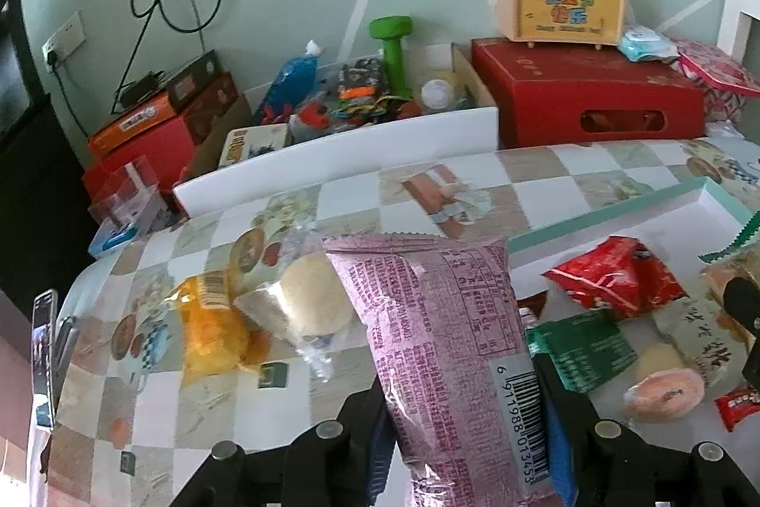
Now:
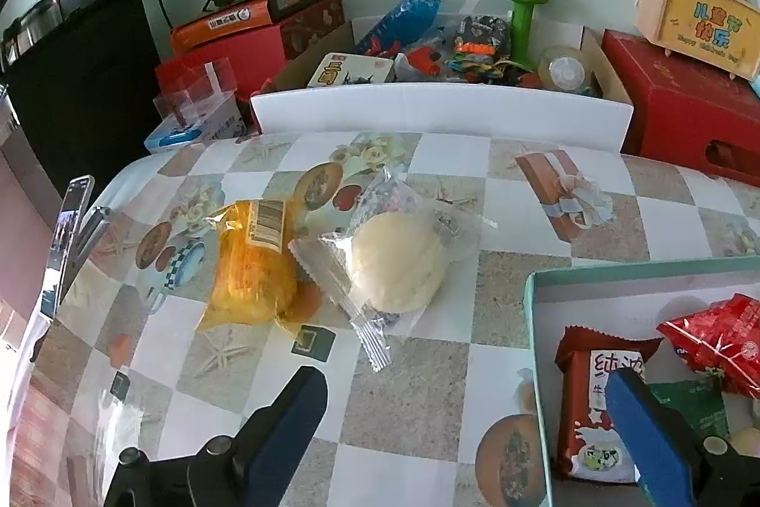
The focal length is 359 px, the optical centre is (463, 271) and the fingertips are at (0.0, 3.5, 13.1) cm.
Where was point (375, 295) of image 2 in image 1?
[307, 321]
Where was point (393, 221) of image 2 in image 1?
[309, 261]
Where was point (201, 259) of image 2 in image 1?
[168, 336]
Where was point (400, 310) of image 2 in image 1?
[331, 329]
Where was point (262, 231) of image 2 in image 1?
[211, 297]
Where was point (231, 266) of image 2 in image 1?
[194, 330]
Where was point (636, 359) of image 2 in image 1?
[526, 314]
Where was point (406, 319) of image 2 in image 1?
[338, 335]
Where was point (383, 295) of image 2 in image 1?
[313, 318]
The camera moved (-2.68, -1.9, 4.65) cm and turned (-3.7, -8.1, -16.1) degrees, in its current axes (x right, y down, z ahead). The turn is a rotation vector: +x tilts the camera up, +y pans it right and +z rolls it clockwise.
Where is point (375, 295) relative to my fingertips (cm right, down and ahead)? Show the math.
Match in image 1: (307, 321)
Lens distortion: small
Without the rotation = (307, 321) rotated by (3.7, 8.1, 16.1) degrees = (360, 260)
Disparity in y = 260 - 295 = -35 px
Pixels from centre = 260 - 271 = -11 px
Depth = (focal length * move down - pixels from centre * move ahead) / disparity = (359 * (-1.9) - (-11) * 4.65) / (-35) = (-682.1 - (-51.15)) / (-35) = -630.95 / (-35) = 18.0 cm
Right of the camera = (x - centre x) * depth / focal length = (375 - 463) * 18.0 / 359 = -4.4 cm
Down from the camera = (y - centre y) * depth / focal length = (295 - 271) * 18.0 / 359 = 1.2 cm
Offset = (right, down, depth) - fingertips = (-4.4, 1.2, 18.0) - (0.0, 3.5, 13.1) = (-4.4, -2.3, 4.9) cm
Would closing now pinch that exact spot? no
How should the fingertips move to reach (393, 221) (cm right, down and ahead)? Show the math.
Match in image 1: (309, 261)
Lens distortion: too large to triangulate
Depth by eye: about 19.2 cm
Right of the camera = (x - centre x) * depth / focal length = (393 - 463) * 19.2 / 359 = -3.7 cm
Down from the camera = (y - centre y) * depth / focal length = (221 - 271) * 19.2 / 359 = -2.7 cm
Offset = (right, down, depth) - fingertips = (-3.7, -2.7, 19.2) - (0.0, 3.5, 13.1) = (-3.7, -6.2, 6.1) cm
Would closing now pinch that exact spot? no
